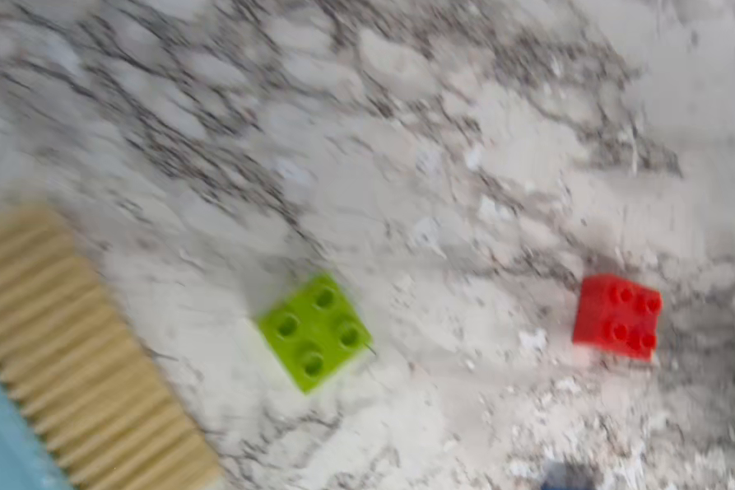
The span of the green brick seen at column 314, row 330 from edge to edge is 3 centimetres.
As far as I can tell, the green brick seen at column 314, row 330 is 21 centimetres from the camera.
